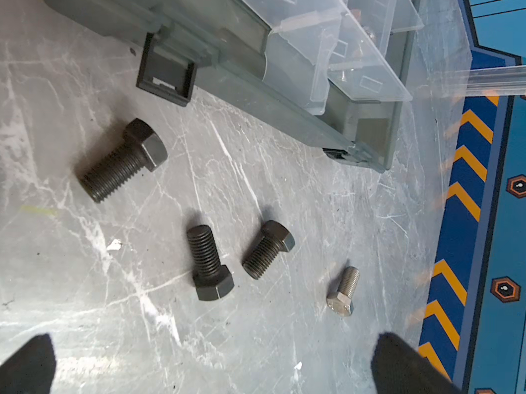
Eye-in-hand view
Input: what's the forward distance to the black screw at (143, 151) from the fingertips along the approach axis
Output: 8.3 cm
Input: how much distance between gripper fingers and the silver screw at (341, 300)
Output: 28.9 cm
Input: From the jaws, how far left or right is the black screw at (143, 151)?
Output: left by 3.3 cm
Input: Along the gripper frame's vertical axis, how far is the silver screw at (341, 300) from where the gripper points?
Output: down by 18.2 cm
